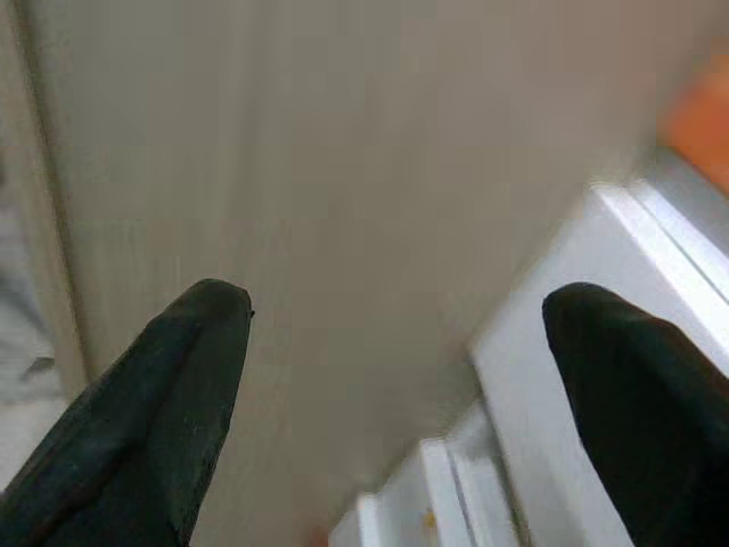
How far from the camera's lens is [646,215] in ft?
0.720

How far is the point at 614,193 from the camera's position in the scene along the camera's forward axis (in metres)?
0.231

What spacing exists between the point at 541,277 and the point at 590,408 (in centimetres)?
19.6

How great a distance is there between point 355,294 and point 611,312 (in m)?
0.190

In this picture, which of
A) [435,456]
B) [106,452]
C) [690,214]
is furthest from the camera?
[435,456]

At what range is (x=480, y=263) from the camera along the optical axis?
25.9 centimetres

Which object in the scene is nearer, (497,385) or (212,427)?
(212,427)

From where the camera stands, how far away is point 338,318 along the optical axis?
277 millimetres

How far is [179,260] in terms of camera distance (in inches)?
9.13

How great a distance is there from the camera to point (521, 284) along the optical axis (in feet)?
0.910

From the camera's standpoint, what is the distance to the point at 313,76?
172mm

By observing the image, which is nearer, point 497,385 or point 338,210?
point 338,210

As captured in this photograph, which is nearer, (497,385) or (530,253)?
(530,253)

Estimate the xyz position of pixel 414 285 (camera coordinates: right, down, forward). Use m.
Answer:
(0.029, 0.010, 0.265)

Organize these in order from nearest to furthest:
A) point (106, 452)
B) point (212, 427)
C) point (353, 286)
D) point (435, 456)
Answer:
1. point (106, 452)
2. point (212, 427)
3. point (353, 286)
4. point (435, 456)

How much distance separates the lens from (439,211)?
22.7cm

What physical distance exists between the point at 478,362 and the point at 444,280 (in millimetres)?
95

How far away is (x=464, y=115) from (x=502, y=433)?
20.6cm

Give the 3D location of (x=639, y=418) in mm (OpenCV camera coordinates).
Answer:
(42, 23, 70)

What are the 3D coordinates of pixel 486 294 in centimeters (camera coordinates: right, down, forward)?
(7.4, 1.6, 28.0)

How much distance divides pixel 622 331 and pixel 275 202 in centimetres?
16.6

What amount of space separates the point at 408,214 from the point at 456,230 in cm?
2.9

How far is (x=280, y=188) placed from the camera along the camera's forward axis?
0.207 meters
